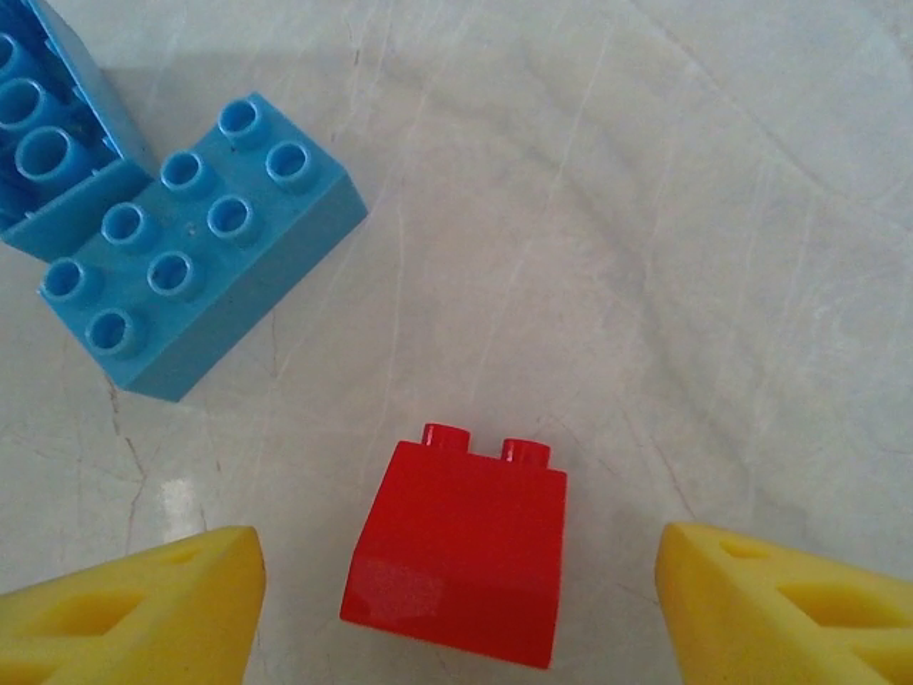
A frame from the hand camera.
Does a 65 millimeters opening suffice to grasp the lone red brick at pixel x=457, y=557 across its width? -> Yes
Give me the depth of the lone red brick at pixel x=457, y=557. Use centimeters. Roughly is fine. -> Approx. 9 centimeters
